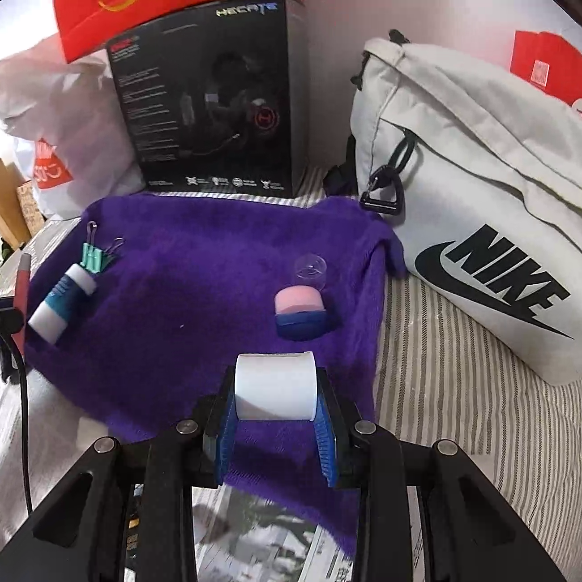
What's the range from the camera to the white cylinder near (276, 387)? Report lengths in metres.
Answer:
0.102 meters from the camera.
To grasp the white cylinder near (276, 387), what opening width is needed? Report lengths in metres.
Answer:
About 0.031 meters, judging by the image.
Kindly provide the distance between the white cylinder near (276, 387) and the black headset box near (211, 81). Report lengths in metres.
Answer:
Close to 0.273 meters.
